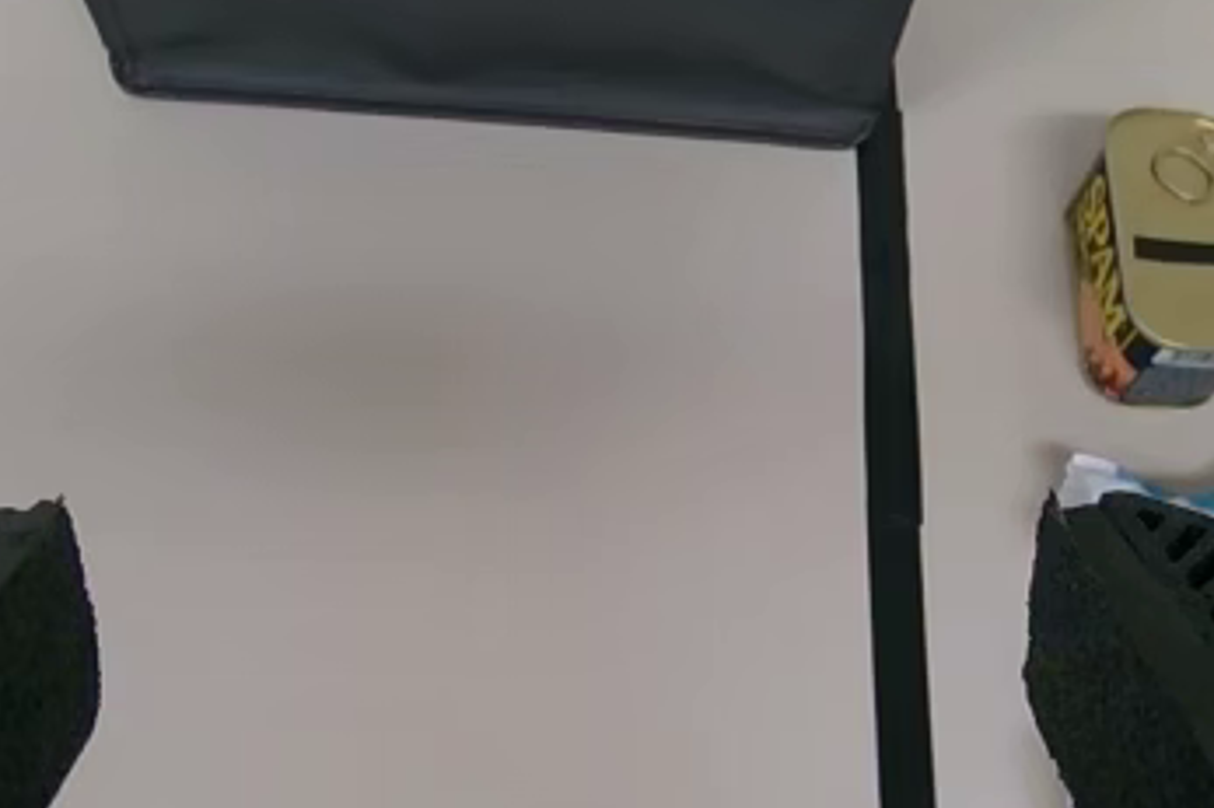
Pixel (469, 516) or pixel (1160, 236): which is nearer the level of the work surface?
pixel (469, 516)
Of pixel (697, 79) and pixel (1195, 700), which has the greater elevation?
pixel (1195, 700)
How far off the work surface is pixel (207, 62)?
about 18 mm
